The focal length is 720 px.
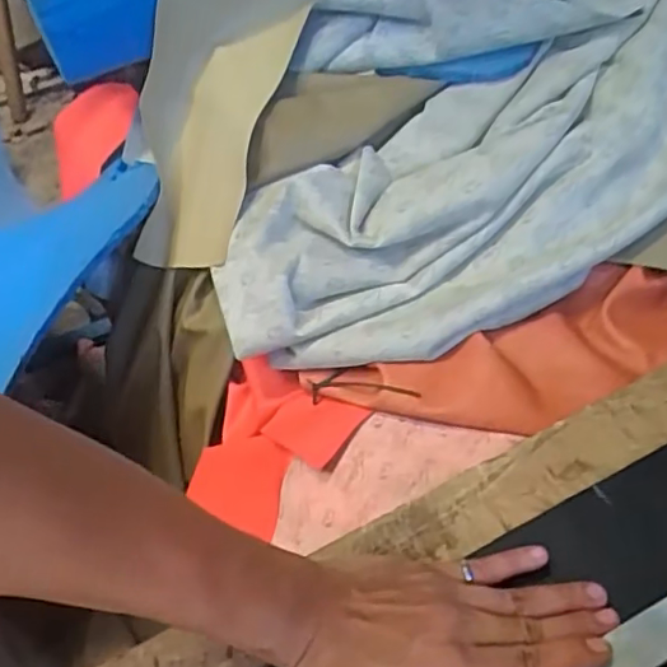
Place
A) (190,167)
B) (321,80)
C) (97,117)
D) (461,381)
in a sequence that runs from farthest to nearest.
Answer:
(97,117), (190,167), (321,80), (461,381)

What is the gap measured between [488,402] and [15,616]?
591 millimetres

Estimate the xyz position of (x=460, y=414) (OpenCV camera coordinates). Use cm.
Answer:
(11.6, 7.4, 65.3)

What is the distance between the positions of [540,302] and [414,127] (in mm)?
244

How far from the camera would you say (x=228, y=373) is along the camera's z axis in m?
0.812

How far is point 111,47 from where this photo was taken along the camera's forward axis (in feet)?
2.717

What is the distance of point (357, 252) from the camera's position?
28.69 inches

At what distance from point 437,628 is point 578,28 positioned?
707mm

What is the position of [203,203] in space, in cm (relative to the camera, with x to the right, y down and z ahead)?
(-18.1, -18.1, 100.4)

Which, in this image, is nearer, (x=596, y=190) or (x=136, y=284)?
(x=596, y=190)

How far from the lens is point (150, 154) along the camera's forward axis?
964mm

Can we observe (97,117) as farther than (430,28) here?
Yes

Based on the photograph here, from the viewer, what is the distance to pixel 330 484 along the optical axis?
65.8 centimetres

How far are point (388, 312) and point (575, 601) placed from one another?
373 millimetres

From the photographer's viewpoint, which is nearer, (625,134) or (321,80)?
(625,134)

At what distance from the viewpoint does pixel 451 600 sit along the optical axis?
377 millimetres

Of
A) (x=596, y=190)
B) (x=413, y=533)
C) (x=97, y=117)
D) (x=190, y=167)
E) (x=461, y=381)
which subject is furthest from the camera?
(x=97, y=117)

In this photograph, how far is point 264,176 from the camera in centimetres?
77.1

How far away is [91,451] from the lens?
0.308 metres

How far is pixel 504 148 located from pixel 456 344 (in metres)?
0.220

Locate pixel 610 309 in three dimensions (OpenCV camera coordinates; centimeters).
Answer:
(27.6, -2.3, 70.7)

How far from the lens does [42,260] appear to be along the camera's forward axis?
0.867 meters

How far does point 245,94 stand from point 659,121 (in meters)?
0.451
